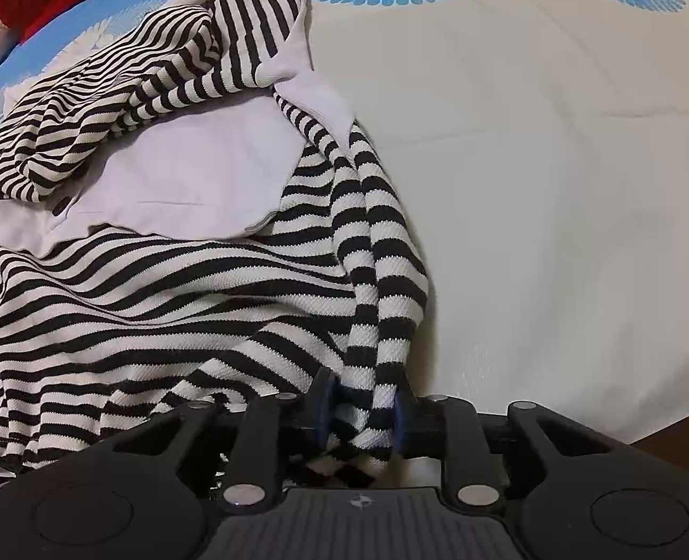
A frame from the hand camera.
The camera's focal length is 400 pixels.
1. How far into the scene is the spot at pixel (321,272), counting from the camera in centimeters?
18.8
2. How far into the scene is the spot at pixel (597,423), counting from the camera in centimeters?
14.4
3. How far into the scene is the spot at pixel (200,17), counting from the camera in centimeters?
27.5
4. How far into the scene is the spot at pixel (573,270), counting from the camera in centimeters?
17.6
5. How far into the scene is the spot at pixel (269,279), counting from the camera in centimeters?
18.0
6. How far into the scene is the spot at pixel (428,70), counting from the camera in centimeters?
25.7
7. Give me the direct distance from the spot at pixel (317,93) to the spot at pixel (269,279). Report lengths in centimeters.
14.2
